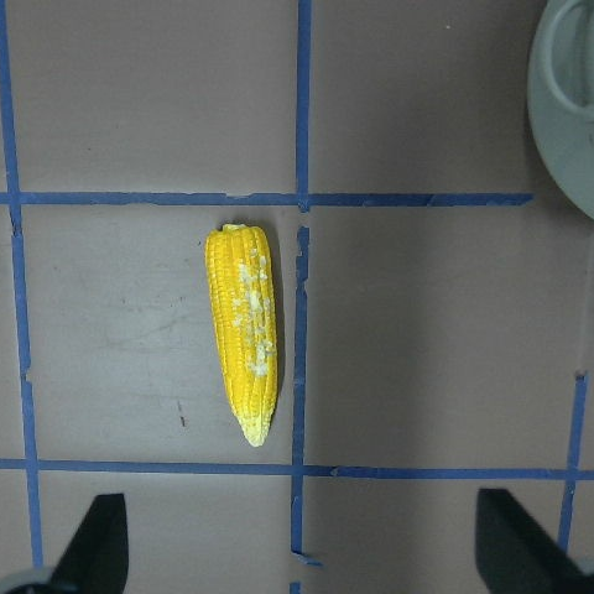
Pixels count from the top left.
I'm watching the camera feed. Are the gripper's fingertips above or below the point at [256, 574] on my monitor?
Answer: Above
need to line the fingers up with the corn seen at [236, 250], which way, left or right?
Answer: Left
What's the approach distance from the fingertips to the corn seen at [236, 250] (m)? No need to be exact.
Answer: Approx. 0.29 m
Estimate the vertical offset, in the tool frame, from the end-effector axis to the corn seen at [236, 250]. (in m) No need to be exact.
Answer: 0.06 m up
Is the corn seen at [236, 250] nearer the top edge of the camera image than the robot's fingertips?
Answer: Yes
